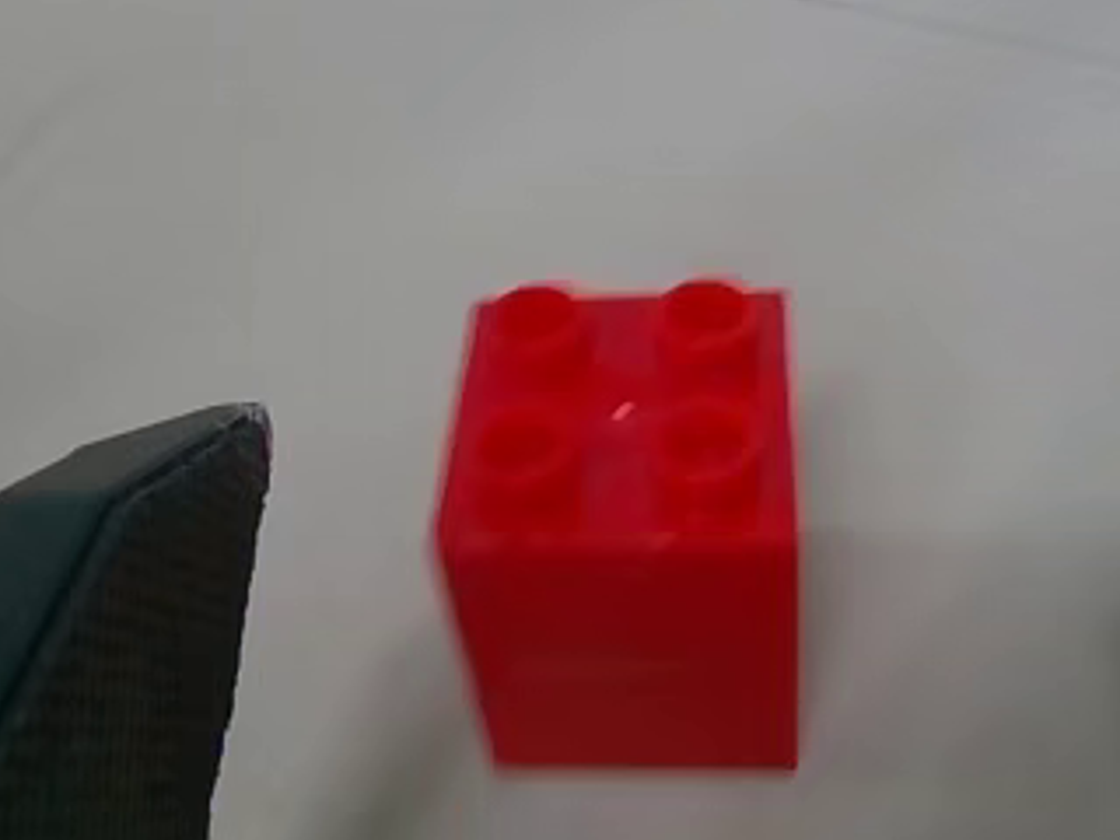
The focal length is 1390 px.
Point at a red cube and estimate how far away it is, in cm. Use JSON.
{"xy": [621, 523], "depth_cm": 11.0}
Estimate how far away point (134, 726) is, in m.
0.074
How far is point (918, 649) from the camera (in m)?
0.134
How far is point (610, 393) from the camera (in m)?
0.122
